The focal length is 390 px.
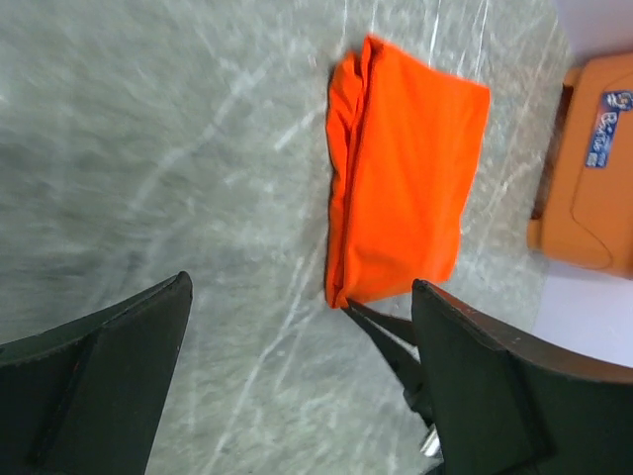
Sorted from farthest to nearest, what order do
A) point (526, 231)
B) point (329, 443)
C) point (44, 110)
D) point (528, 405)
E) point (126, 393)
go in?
point (526, 231)
point (329, 443)
point (44, 110)
point (126, 393)
point (528, 405)

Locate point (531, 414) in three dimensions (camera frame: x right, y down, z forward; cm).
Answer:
(3.7, 3.0, 6.6)

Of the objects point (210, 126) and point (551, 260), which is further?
point (551, 260)

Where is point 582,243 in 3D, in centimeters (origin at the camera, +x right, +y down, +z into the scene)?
(42.3, 0.6, 60.6)

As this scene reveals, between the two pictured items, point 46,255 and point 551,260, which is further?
point 551,260

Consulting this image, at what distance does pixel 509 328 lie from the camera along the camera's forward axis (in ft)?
0.318

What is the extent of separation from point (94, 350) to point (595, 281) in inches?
37.38

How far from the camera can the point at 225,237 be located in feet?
0.807

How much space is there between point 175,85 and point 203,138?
3.1 cm

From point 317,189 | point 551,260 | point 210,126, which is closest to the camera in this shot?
point 210,126

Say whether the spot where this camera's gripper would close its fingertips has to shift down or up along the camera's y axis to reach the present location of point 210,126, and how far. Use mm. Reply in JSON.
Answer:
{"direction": "up", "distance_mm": 84}

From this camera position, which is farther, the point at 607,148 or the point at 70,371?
the point at 607,148

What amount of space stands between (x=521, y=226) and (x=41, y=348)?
0.702 metres

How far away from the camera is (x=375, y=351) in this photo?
0.400m

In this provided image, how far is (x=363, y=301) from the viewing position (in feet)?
1.112

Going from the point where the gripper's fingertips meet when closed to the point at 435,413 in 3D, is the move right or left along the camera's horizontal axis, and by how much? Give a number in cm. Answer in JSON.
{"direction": "right", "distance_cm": 4.3}

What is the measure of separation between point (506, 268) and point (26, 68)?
66.2 centimetres

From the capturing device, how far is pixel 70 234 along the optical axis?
185mm

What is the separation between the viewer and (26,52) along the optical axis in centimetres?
16.0

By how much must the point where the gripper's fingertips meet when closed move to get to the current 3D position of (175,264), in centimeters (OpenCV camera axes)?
(-7.6, -0.3, 7.7)

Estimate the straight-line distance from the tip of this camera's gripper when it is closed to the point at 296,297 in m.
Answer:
0.155

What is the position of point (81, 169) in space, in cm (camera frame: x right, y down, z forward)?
(-11.1, -3.3, 18.2)

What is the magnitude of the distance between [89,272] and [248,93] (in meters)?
0.136

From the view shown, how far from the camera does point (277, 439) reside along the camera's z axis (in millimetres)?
320

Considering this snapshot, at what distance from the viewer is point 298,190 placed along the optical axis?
28.1cm

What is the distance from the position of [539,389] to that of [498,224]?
0.565 metres

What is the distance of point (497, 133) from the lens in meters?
0.504
